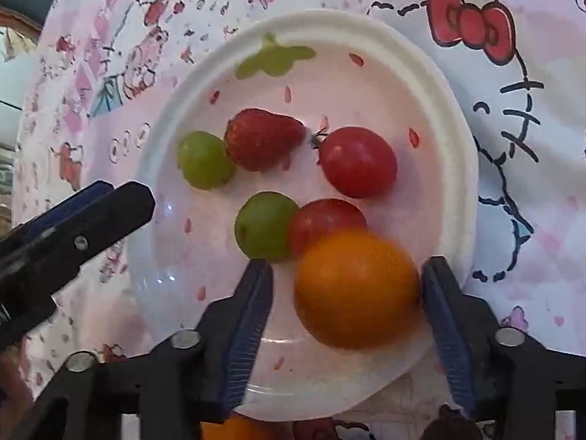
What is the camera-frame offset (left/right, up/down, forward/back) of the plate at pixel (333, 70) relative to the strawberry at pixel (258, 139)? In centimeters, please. right 3.6, up 3.5 and forward 0.3
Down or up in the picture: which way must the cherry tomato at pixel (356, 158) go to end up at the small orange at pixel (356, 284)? down
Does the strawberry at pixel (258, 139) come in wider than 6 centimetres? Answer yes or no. No.
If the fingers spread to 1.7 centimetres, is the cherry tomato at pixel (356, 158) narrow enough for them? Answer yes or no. No.
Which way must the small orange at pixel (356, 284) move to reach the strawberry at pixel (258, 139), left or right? left
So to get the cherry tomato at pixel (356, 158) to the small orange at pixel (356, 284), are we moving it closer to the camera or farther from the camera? closer
